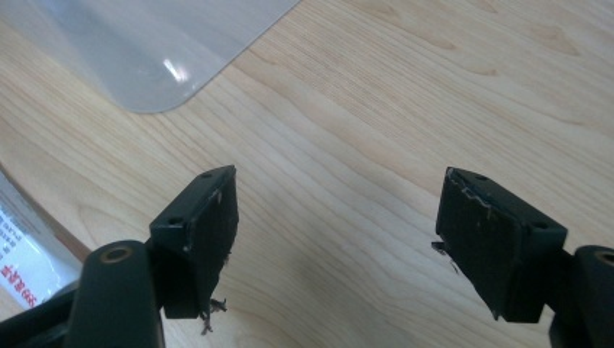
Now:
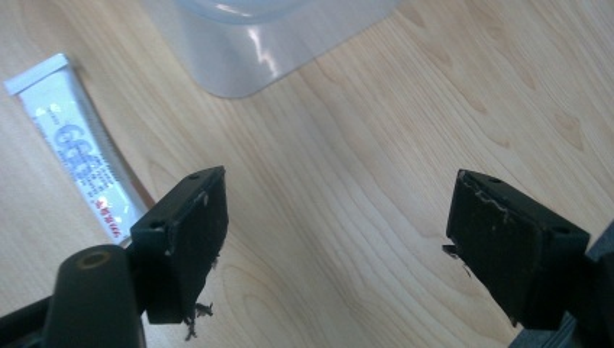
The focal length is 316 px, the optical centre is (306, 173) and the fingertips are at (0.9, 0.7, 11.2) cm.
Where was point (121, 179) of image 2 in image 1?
[36, 232]
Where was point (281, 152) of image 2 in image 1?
[237, 152]
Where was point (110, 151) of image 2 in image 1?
[24, 206]
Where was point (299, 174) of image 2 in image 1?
[266, 170]
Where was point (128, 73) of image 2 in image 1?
[37, 118]
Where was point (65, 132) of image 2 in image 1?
out of view
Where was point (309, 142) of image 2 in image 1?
[267, 132]
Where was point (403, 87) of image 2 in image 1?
[354, 49]
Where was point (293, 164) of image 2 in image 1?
[255, 161]
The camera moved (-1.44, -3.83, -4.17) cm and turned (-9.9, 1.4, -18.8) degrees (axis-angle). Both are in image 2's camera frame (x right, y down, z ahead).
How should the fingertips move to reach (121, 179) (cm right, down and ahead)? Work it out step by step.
Same point in image 1: (36, 232)
Lens distortion: small
With the camera's turn undone = (36, 232) rotated by (9.9, -1.4, 18.8) degrees = (25, 85)
Disparity in x = 25 - 121 = -96 px
Pixels from centre = 25 - 306 = -281 px
Depth = (focal length * move right - pixels from centre * move ahead) / disparity = (316 * (-1.44) - (-281) * (-4.17)) / (-96) = (-455.04 - 1171.77) / (-96) = -1626.81 / (-96) = 16.9 cm
Right of the camera = (x - centre x) * depth / focal length = (121 - 306) * 16.9 / 316 = -9.9 cm
Down from the camera = (y - centre y) * depth / focal length = (179 - 173) * 16.9 / 316 = 0.3 cm
Offset = (right, down, depth) - fingertips = (-9.9, 0.3, 16.9) - (0.9, 0.7, 11.2) = (-10.8, -0.4, 5.7) cm
Between the fingers? no
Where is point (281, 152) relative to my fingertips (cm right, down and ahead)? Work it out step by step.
Same point in image 1: (237, 152)
Lens distortion: small
With the camera's turn undone = (237, 152) rotated by (9.9, -1.4, 18.8) degrees = (247, 73)
Disparity in y = 73 - 152 = -79 px
Pixels from centre = 73 - 173 = -100 px
Depth = (focal length * move down - pixels from centre * move ahead) / disparity = (316 * (-3.83) - (-100) * (-4.17)) / (-79) = (-1210.28 - 417) / (-79) = -1627.28 / (-79) = 20.6 cm
Right of the camera = (x - centre x) * depth / focal length = (281 - 306) * 20.6 / 316 = -1.6 cm
Down from the camera = (y - centre y) * depth / focal length = (152 - 173) * 20.6 / 316 = -1.4 cm
Offset = (right, down, depth) - fingertips = (-1.6, -1.4, 20.6) - (0.9, 0.7, 11.2) = (-2.5, -2.1, 9.4) cm
Between the fingers? no
